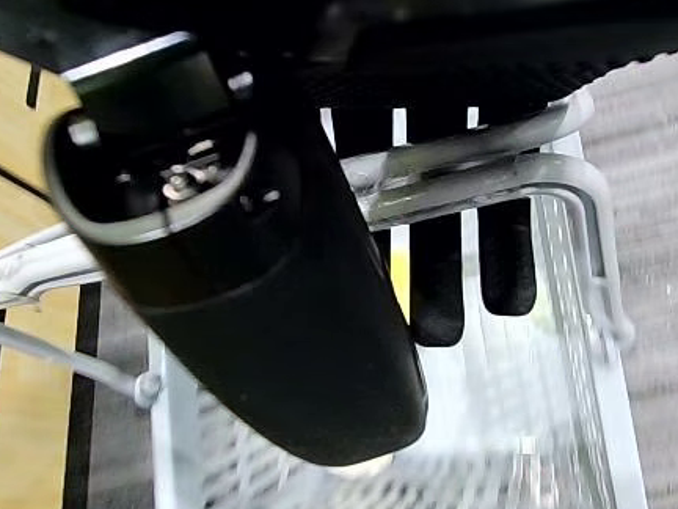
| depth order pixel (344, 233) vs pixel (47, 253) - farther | Pixel (47, 253) |
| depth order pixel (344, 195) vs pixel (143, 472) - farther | Pixel (143, 472) |
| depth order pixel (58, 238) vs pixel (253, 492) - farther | Pixel (253, 492) |
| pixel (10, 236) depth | 67.2 cm |
